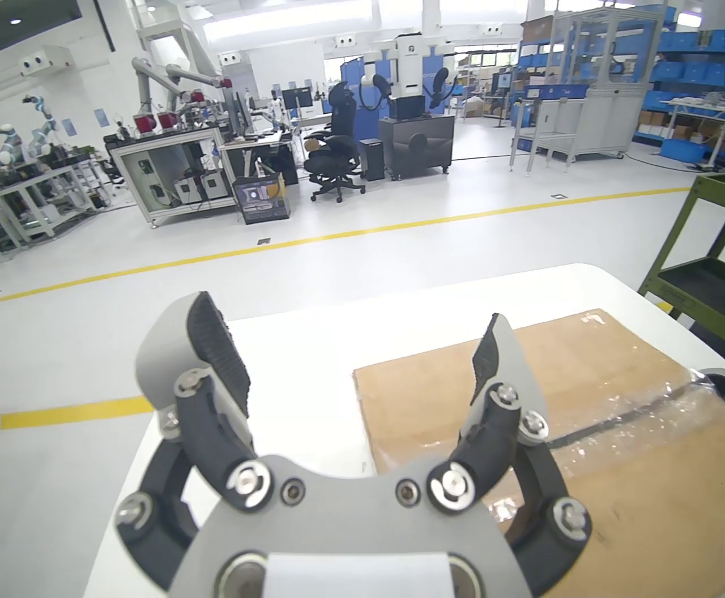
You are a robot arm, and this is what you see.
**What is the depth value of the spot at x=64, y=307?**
190.4 centimetres

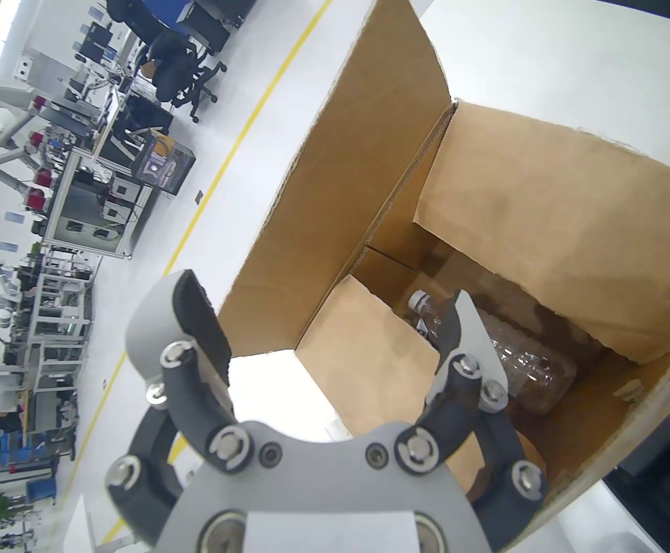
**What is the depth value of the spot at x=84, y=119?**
231.1 centimetres

